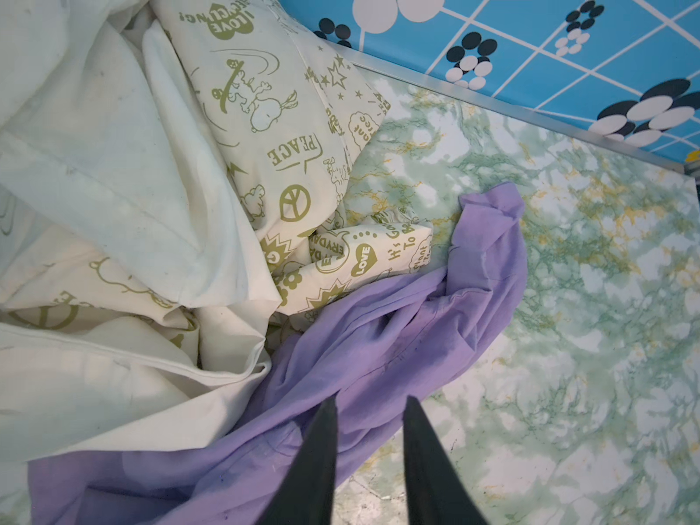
Query: Along the viewing direction, how far away is pixel column 489, row 374? Tell me briefly.
Result: Close to 362 mm.
Query: What depth does the camera see pixel column 43, row 42 at? Tell me briefly.
Result: Estimated at 165 mm.
Query: What is the true 3D distance from pixel column 256, row 153 to pixel column 19, row 337? Tell me briefly.
Result: About 167 mm apart.
Query: Find the real distance, not the image one, between pixel column 489, row 374 and pixel column 607, row 146. Tell me briefly.
Result: It's about 459 mm.
Query: Is pixel column 607, row 146 nearer the camera than pixel column 19, row 337, or is it the reverse? Tell me briefly.
Result: Pixel column 19, row 337 is in front.
Query: what is distance of pixel column 264, row 331 to the camera
Tell me briefly.
Result: 245 mm, roughly.
Query: depth from camera for pixel column 256, row 153
Tell me briefly.
Result: Looks like 225 mm.
